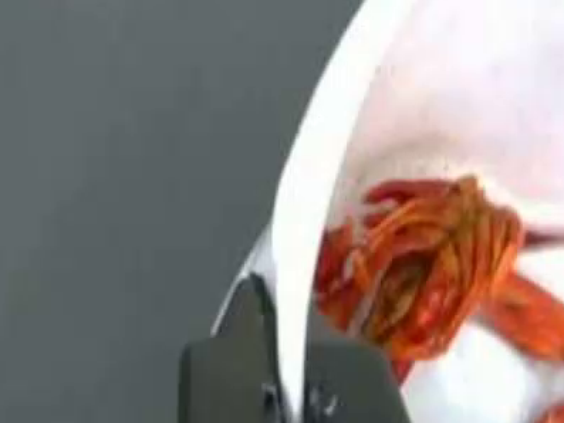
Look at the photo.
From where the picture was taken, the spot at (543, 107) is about 215 millimetres away.
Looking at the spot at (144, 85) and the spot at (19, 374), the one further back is the spot at (144, 85).
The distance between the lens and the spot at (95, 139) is 313 millimetres.
